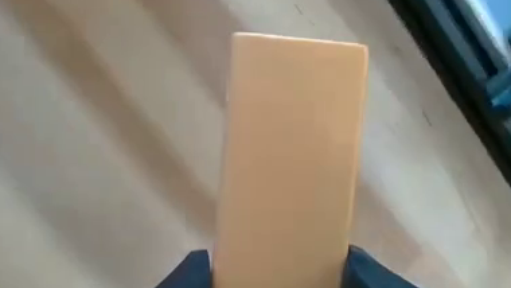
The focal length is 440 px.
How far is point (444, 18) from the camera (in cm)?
20.7
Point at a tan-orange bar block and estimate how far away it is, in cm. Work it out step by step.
Pixel: (299, 77)
Edges: (222, 170), (354, 182)
Size in pixels = √((354 − 222)² + (182 − 170)²) = 133 px
Physical size ≈ 2.9 cm
Distance from the camera = focal length × physical size ÷ size in pixels = 440 × 2.9 ÷ 133 = 9.6 cm
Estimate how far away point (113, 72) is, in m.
0.184
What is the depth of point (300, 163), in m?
0.095
